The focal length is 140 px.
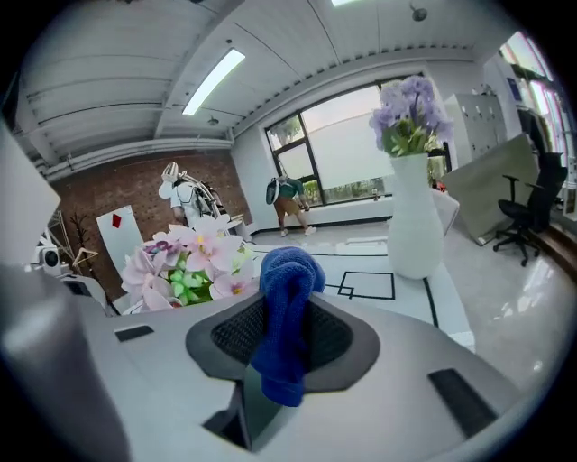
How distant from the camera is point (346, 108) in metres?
2.023

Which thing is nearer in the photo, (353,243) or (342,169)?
(353,243)

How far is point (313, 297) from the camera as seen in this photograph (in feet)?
0.289

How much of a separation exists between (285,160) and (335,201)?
5.057 ft

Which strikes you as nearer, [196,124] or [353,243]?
[353,243]

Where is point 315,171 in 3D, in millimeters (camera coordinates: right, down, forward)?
(619, -1201, 2793)

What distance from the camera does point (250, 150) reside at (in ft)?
10.222

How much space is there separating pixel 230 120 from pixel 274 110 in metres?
1.052

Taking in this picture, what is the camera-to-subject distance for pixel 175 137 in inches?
85.02

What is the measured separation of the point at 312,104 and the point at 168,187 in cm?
320.8

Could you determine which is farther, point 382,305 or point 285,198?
point 285,198

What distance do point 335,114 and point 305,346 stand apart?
328.3 centimetres

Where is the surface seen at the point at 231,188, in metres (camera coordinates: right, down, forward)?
(-1.507, -1.051, 3.425)

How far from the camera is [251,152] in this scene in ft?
10.254

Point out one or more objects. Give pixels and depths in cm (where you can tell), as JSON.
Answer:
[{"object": "pink flowers", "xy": [194, 257]}, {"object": "cloth", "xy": [287, 317], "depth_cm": 8.4}]

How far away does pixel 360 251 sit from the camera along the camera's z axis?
0.324 m

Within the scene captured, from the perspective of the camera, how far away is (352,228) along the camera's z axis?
2.411 metres

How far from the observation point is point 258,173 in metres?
3.263
